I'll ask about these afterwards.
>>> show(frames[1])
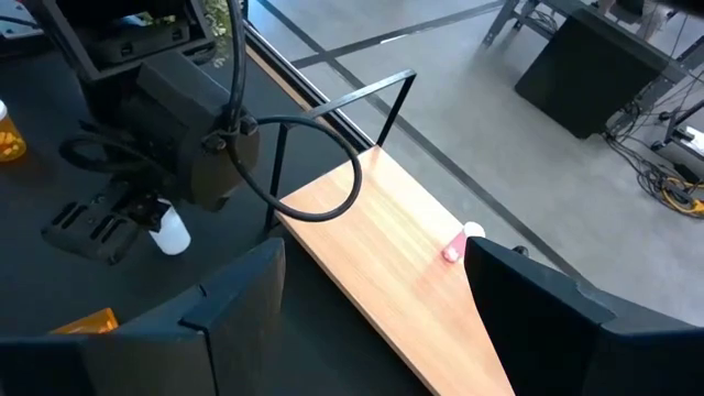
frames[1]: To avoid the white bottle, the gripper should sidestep right.
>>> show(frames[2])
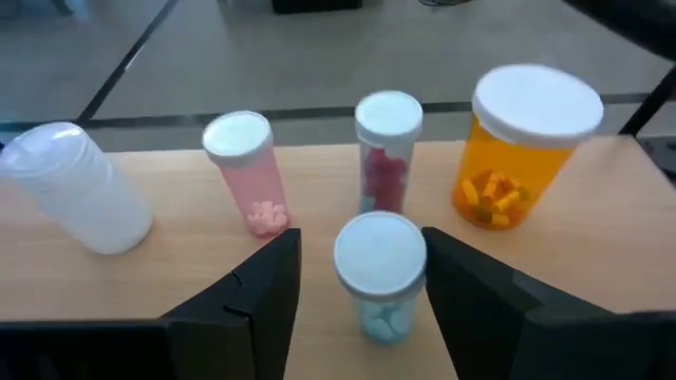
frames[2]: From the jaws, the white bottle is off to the left as seen in the photo.
